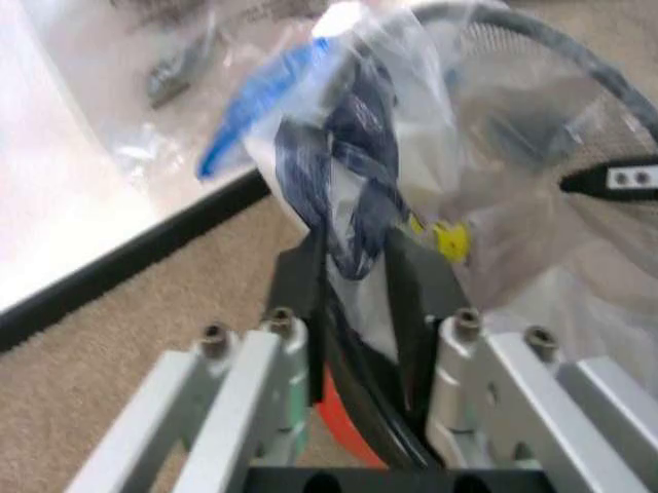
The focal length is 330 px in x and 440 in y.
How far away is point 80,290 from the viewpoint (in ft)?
1.50

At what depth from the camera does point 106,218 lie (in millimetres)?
435

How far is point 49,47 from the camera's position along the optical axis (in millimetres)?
241

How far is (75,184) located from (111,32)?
186 mm

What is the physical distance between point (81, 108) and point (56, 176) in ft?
0.47

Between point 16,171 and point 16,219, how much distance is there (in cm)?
5.2

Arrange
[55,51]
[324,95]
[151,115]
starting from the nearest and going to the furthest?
1. [324,95]
2. [55,51]
3. [151,115]

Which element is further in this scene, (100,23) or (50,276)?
(50,276)

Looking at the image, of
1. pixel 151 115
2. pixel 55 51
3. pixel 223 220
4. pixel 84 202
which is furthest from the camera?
pixel 223 220

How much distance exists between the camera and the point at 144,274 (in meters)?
0.49

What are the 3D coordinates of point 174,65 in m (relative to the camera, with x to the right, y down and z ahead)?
(-0.147, -0.132, 0.317)

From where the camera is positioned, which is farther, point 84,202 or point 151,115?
point 84,202

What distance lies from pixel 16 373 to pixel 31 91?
28.3 centimetres

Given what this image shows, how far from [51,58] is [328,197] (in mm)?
246

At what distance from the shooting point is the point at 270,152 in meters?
0.15

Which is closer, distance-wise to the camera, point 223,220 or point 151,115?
point 151,115

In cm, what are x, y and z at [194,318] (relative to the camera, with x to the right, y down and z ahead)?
(-18.6, 7.3, 46.8)

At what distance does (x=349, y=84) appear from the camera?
0.15m

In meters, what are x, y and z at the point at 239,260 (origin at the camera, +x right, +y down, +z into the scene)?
(-0.135, 0.012, 0.510)

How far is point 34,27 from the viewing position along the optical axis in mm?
232

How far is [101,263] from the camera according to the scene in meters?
0.46

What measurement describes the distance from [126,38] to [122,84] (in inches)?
1.15

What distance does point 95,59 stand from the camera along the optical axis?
0.26 metres
